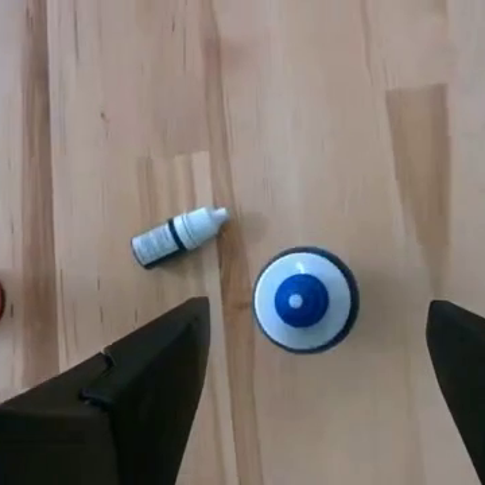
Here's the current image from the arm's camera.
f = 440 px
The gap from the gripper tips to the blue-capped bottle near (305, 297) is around 0.01 m.
